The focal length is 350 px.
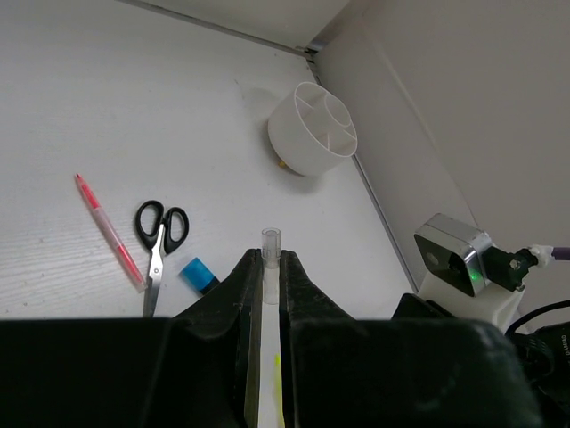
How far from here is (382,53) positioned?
0.792 m

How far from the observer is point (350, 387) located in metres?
0.030

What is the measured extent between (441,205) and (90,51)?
0.681 meters

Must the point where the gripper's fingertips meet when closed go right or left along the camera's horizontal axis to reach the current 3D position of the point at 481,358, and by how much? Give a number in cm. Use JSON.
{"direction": "right", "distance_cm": 2.4}

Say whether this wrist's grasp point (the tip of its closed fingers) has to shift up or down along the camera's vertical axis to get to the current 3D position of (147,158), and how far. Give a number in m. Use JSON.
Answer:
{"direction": "up", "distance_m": 0.093}

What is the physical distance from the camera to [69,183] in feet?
1.209

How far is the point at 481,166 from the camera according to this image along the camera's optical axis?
679mm

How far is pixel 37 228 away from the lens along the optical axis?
33.3 centimetres

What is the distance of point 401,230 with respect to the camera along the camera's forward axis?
804 mm

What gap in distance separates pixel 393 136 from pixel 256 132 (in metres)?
0.355

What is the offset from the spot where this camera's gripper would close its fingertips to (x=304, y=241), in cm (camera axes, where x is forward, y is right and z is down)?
(42.2, 3.3, 2.0)

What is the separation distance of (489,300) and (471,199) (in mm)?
556

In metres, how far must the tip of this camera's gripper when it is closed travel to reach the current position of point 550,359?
0.208

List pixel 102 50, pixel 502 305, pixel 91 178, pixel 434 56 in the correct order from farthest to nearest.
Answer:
pixel 434 56, pixel 102 50, pixel 91 178, pixel 502 305

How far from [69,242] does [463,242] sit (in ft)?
1.156

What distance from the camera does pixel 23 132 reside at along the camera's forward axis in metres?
0.358

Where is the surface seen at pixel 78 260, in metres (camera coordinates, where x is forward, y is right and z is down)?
(0.345, -0.208, 0.042)

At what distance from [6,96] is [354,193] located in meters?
0.575

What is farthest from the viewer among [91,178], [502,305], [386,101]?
[386,101]

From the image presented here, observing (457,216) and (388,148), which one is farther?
(388,148)

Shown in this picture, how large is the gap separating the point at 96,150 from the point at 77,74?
10.6cm

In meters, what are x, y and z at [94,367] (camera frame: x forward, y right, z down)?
(0.031, -0.017, 0.013)

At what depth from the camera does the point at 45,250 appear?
12.99 inches

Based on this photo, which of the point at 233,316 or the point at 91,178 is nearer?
the point at 233,316

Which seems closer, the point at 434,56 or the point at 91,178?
the point at 91,178

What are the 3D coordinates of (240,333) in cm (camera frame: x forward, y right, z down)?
(6.8, -0.9, 2.2)

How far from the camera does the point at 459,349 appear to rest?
0.105 ft
